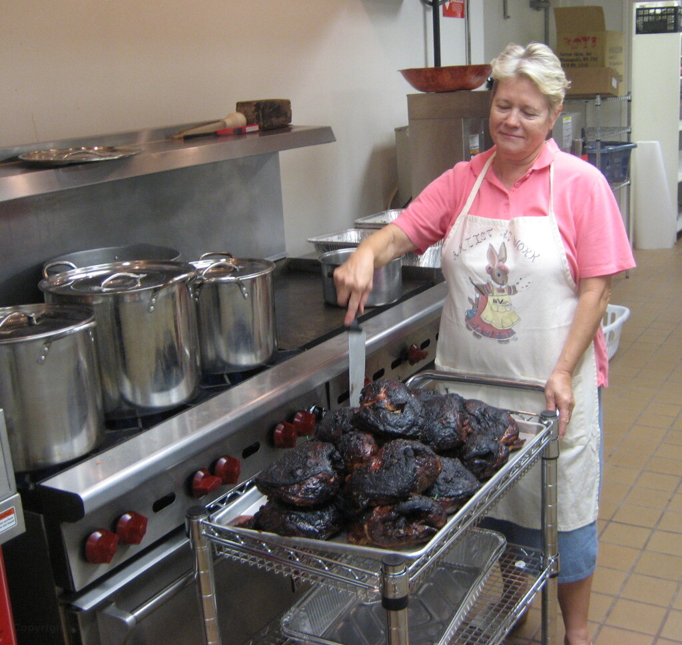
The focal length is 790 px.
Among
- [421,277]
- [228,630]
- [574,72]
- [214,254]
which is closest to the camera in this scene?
[228,630]

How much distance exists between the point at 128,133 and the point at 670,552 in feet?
6.98

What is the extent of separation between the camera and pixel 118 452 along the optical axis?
1.44 m

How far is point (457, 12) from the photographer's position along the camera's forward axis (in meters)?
4.20

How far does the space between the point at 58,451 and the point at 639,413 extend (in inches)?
114

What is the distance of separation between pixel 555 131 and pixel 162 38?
132 inches

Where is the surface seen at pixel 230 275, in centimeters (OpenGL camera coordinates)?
(-25, 10, -177)

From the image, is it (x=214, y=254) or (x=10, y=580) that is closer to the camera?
(x=10, y=580)

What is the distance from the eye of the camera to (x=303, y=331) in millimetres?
2139

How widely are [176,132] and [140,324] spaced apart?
3.10 feet

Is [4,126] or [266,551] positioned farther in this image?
[4,126]

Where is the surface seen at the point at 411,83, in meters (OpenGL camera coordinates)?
(0.29, 0.99, -3.28)

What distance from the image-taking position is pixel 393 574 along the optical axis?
1114 mm

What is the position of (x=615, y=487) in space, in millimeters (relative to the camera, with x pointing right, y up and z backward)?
(1039, -625, -2992)

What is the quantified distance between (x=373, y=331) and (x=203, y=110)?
1.06 m

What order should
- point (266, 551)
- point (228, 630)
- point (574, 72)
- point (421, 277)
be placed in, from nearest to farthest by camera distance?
point (266, 551) → point (228, 630) → point (421, 277) → point (574, 72)

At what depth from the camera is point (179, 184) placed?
2.34 m

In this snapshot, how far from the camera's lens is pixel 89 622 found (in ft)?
4.60

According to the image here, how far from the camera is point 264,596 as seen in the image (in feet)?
6.06

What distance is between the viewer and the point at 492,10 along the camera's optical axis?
210 inches

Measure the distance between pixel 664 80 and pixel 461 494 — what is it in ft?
19.3

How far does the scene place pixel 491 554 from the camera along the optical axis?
1797mm

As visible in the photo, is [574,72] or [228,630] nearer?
[228,630]
